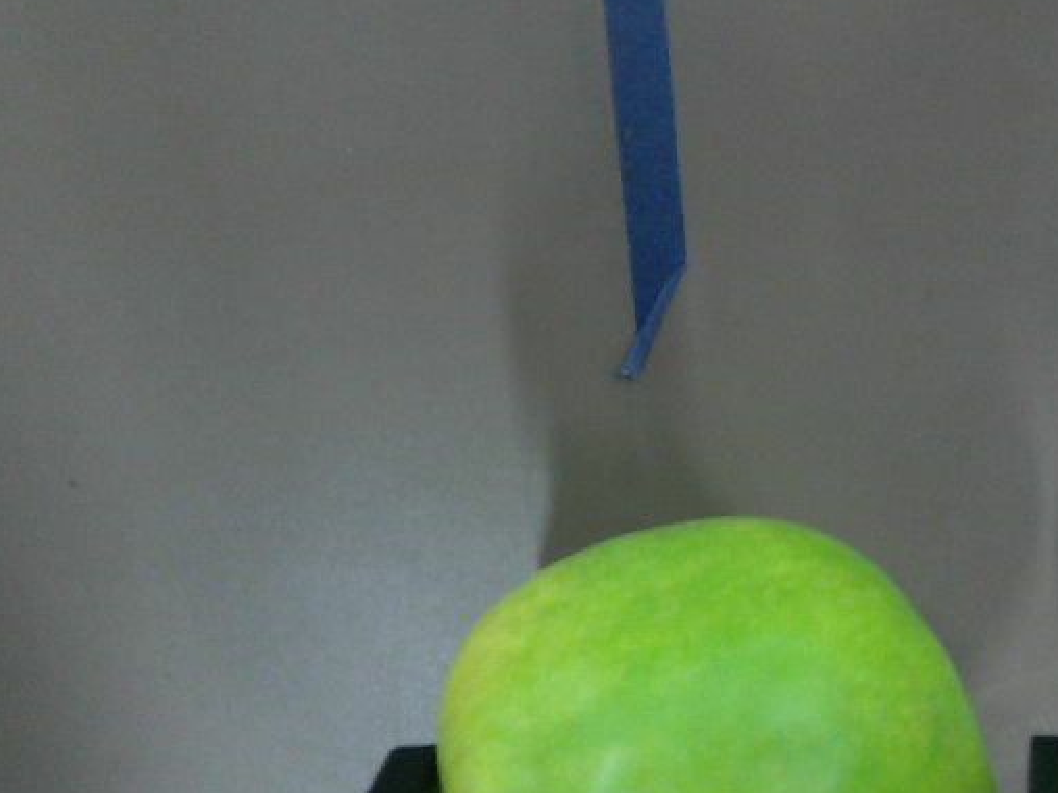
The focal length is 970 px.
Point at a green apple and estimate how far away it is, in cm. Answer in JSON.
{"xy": [707, 717], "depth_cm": 13.0}
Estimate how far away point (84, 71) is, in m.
0.167
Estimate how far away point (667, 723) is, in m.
0.130
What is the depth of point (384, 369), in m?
0.176
